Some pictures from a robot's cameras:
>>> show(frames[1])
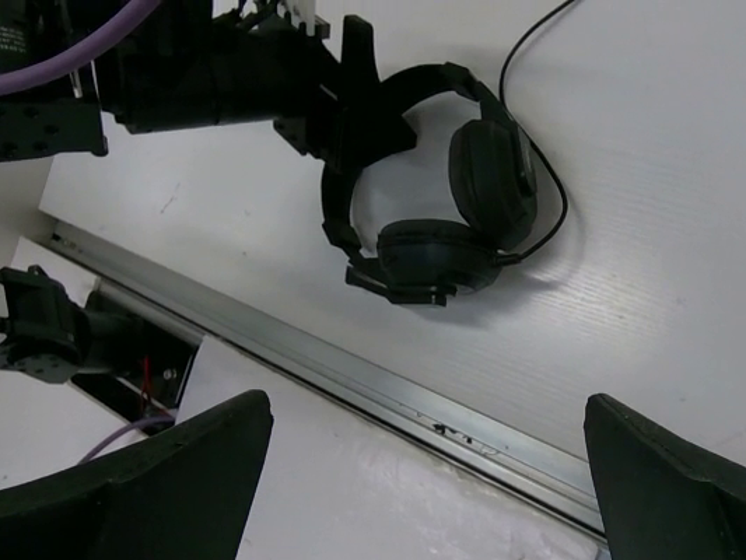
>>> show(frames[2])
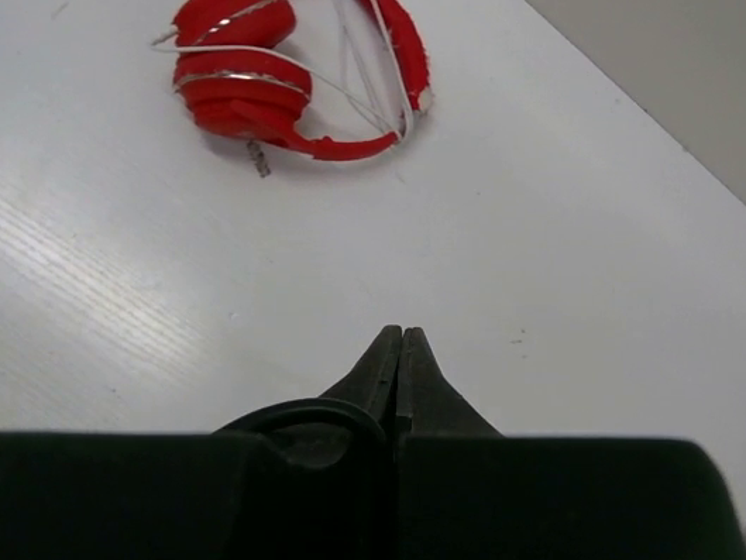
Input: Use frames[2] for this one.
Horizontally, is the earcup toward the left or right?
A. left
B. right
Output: A
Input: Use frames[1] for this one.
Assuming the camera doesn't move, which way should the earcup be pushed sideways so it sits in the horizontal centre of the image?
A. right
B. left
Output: B
